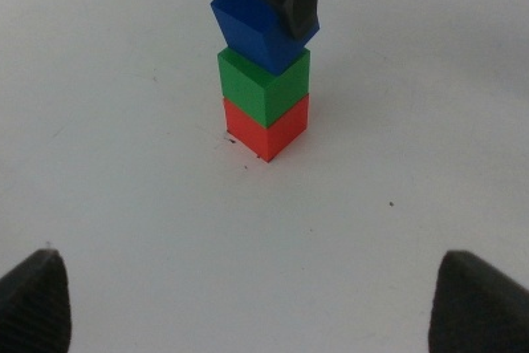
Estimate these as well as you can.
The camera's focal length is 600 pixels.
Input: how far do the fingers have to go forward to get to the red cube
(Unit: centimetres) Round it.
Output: ~34 cm
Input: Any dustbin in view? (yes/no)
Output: no
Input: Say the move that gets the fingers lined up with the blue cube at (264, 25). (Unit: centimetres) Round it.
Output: right: 2 cm and up: 0 cm
